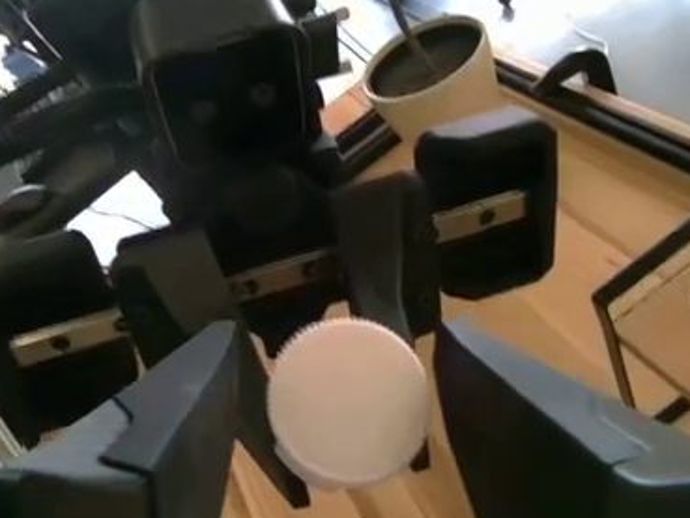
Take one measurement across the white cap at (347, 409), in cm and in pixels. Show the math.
True span ~ 2.8 cm
Edge pixels: (340, 317), (354, 489)
Span in pixels = sqrt((354 - 340)**2 + (489 - 317)**2) = 173 px
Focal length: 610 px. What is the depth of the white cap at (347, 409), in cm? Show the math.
Distance from the camera = focal length * true span / span in pixels = 610 * 2.8 / 173 = 9.9 cm
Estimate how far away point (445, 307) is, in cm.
58.3
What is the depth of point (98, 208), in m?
1.09
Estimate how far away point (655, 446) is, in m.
0.06
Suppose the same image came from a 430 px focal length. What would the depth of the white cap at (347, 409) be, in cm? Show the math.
Distance from the camera = focal length * true span / span in pixels = 430 * 2.8 / 173 = 7.0 cm
